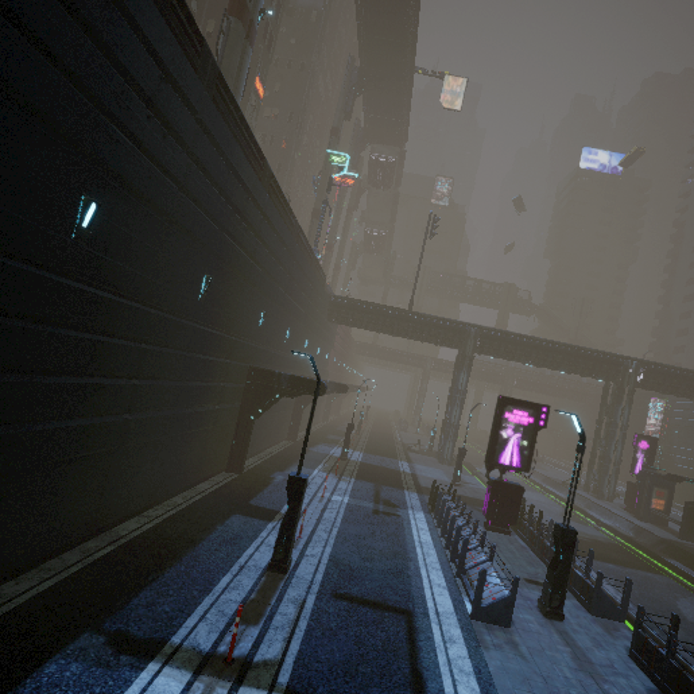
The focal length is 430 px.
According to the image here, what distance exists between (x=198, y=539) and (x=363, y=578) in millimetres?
4685

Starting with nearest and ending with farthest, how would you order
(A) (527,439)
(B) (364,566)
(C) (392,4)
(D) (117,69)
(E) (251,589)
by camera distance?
(D) (117,69) < (E) (251,589) < (B) (364,566) < (A) (527,439) < (C) (392,4)

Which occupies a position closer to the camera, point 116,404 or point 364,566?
point 116,404

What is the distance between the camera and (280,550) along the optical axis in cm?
1079

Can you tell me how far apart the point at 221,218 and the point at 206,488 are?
9932 millimetres

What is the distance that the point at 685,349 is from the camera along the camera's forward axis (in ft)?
225

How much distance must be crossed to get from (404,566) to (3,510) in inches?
397

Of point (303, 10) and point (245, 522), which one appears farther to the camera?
point (303, 10)

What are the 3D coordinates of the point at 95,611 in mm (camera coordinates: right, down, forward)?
(-4673, 4941, 8026)

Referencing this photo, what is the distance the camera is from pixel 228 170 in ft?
46.3

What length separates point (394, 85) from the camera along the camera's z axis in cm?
4909

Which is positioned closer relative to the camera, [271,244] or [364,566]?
[364,566]

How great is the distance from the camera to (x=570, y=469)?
56.0 meters

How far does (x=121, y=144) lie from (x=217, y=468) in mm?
13764

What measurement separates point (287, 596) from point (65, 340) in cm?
730

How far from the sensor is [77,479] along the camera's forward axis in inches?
398

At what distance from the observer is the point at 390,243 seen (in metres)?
77.4

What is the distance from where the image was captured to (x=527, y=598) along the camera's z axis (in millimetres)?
12179

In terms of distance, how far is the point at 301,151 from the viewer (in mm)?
59276

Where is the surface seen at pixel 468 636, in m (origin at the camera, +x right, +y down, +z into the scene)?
(2.82, 6.73, 9.50)

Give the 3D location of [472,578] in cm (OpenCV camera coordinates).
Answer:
(366, 678, 1204)

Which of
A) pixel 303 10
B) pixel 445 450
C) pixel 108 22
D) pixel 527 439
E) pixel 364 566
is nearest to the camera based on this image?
pixel 108 22

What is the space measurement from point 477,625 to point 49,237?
12408 millimetres
